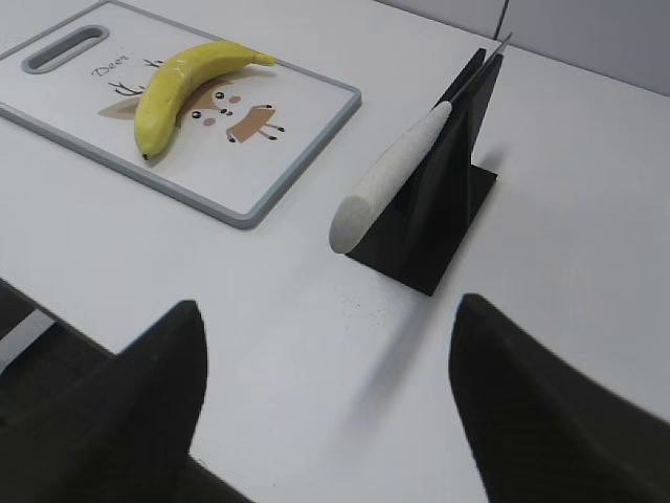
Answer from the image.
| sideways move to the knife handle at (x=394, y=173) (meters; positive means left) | -0.036 |
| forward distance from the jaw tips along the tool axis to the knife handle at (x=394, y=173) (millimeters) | 163 |
